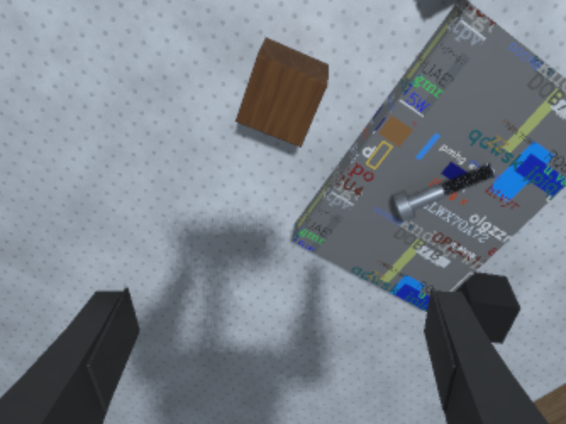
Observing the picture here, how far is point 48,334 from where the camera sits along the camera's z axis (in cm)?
53.2

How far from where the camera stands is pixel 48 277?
0.490 m

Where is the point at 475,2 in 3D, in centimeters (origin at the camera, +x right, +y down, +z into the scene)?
(12.8, -13.9, 33.0)

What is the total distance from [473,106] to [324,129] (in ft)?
0.363

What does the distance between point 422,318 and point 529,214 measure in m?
0.155

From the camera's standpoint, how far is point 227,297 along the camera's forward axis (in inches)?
19.12

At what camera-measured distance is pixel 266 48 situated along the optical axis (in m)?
0.333

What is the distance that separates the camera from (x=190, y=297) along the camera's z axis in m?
0.489

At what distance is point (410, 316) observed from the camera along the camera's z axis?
47.9cm

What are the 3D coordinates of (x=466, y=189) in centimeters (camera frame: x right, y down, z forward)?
(14.1, -1.7, 37.2)

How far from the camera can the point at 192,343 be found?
523 millimetres

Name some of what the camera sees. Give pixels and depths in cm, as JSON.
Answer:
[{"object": "bolt", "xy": [438, 192], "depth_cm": 35.7}, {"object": "block", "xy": [283, 92], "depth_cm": 32.6}, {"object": "book", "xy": [444, 138], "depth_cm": 35.3}]

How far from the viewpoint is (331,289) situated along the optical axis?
18.48 inches
